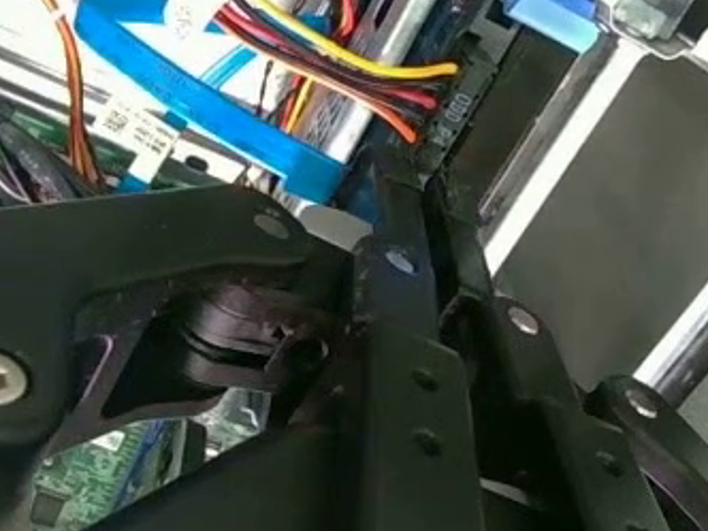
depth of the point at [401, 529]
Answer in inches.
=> 2.7 in
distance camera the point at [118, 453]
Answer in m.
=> 0.382 m
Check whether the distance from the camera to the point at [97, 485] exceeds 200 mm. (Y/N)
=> Y
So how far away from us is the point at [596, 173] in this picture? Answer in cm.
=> 27.6 cm
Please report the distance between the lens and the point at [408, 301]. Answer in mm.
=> 109 mm
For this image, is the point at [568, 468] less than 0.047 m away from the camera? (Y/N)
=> N
